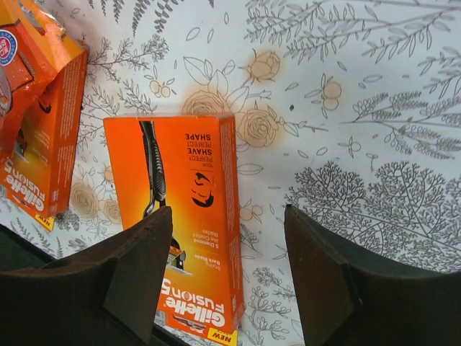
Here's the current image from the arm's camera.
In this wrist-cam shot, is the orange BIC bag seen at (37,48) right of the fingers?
no
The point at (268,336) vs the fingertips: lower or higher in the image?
lower
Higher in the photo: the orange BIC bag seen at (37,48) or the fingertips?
the orange BIC bag seen at (37,48)
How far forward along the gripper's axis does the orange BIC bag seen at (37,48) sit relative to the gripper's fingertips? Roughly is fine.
11 centimeters
